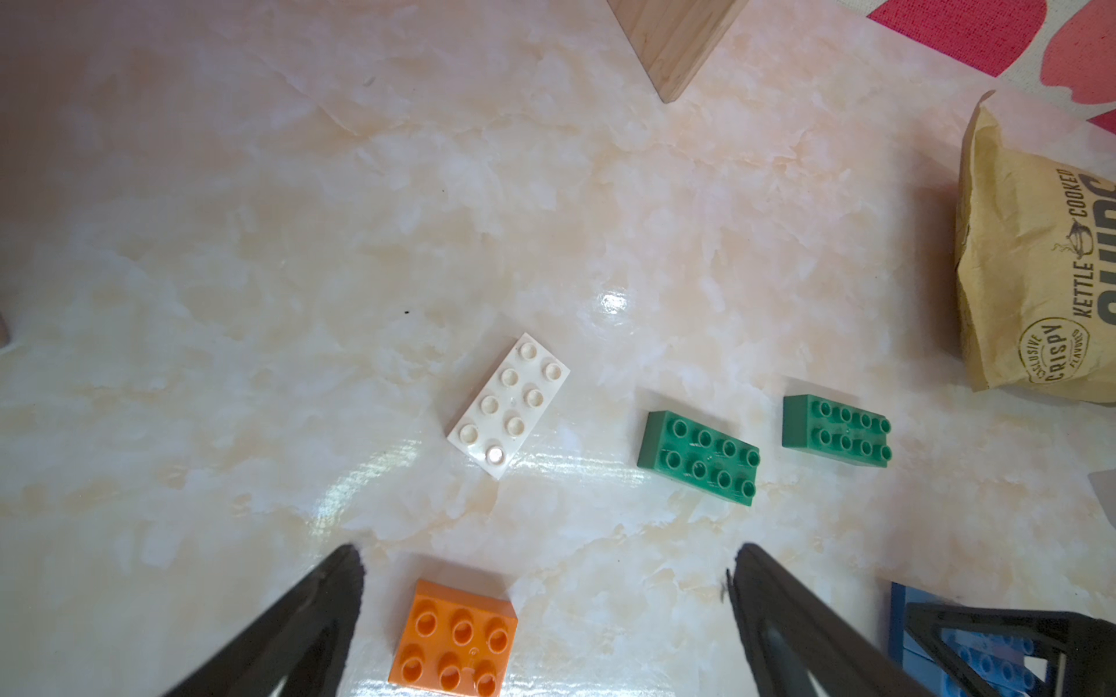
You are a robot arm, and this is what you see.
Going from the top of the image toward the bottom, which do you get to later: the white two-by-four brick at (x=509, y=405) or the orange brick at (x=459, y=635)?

The orange brick

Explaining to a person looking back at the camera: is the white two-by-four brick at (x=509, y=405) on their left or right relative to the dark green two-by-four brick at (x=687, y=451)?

Right

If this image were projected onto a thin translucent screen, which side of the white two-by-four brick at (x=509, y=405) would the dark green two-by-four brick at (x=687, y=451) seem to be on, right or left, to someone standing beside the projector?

Right

